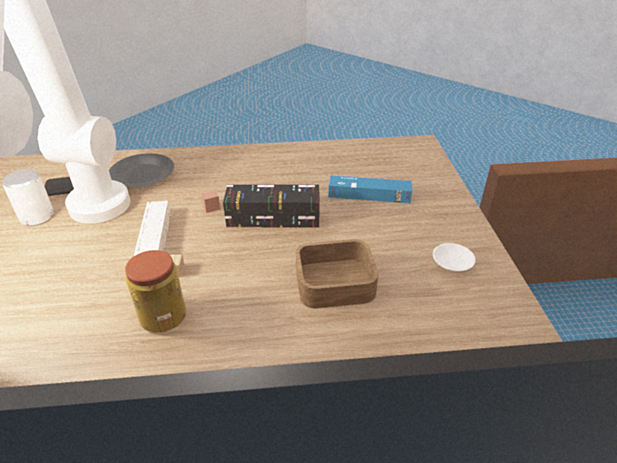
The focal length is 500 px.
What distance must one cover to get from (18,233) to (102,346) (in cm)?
42.9

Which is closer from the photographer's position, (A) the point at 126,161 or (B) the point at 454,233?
(B) the point at 454,233

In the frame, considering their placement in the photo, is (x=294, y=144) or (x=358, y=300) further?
(x=294, y=144)

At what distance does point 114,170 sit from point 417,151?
82.0 centimetres

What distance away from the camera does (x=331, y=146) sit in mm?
1417

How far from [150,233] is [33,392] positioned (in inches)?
27.41

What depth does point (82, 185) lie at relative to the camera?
3.613 ft

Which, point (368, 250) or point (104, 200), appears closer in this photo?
point (368, 250)

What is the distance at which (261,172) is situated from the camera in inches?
51.49

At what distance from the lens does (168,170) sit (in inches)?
50.78

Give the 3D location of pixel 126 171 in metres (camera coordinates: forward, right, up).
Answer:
(1.304, -0.480, 0.157)

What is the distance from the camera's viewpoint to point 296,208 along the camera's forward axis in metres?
1.091

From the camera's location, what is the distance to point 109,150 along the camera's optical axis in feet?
3.601

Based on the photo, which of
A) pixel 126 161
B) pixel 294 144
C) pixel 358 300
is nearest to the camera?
pixel 358 300

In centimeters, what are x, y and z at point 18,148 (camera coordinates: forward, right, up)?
(64.7, -37.8, 10.8)

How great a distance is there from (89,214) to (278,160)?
0.499 meters

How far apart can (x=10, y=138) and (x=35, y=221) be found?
0.555m

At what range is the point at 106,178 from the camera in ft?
3.702

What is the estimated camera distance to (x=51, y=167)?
1.328 metres

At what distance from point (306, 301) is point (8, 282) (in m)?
0.597

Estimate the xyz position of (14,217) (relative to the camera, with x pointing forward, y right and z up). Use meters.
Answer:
(1.154, -0.685, 0.031)

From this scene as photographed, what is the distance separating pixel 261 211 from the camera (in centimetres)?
109.5

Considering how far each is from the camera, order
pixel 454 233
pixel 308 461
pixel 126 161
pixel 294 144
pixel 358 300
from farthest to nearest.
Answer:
pixel 294 144, pixel 126 161, pixel 454 233, pixel 358 300, pixel 308 461
